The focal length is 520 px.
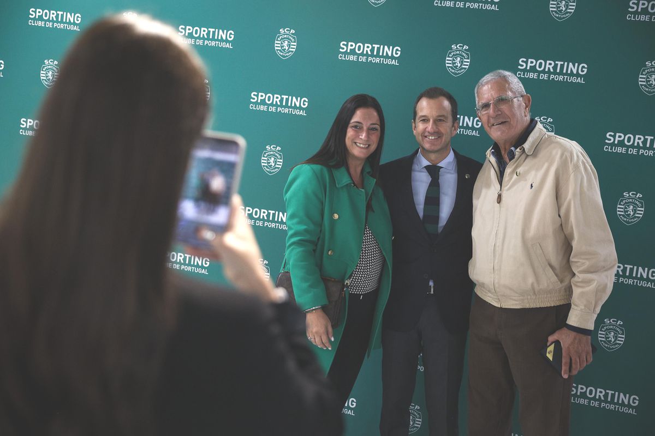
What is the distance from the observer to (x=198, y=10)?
3457 millimetres

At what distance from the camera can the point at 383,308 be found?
2.59 meters

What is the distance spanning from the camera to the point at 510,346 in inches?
95.0

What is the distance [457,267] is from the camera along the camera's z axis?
256 centimetres

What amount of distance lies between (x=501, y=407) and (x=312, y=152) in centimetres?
180

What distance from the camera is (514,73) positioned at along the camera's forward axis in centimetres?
295

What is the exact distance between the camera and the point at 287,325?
2.65 ft

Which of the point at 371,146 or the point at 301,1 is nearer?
the point at 371,146

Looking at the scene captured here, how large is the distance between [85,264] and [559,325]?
2204 millimetres

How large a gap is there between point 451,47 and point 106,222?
2770 millimetres

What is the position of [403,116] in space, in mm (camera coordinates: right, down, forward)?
(455, -604, 3123)

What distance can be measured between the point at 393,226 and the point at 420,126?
21.1 inches

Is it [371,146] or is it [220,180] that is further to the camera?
[371,146]

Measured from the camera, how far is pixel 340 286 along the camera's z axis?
97.9 inches

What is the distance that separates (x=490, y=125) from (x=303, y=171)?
0.92 m

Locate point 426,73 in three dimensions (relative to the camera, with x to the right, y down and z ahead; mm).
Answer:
(581, -851, 3084)

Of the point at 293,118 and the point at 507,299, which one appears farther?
the point at 293,118

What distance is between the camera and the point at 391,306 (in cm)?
263

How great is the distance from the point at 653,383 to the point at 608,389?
0.74 feet

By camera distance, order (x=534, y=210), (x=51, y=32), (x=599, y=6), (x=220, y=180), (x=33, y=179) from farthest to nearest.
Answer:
(x=51, y=32) > (x=599, y=6) > (x=534, y=210) > (x=220, y=180) > (x=33, y=179)

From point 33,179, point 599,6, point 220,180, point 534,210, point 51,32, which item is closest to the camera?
point 33,179

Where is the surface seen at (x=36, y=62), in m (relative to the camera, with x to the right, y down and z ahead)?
(-2.06, -1.10, 3.71)

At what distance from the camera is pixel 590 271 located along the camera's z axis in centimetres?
221
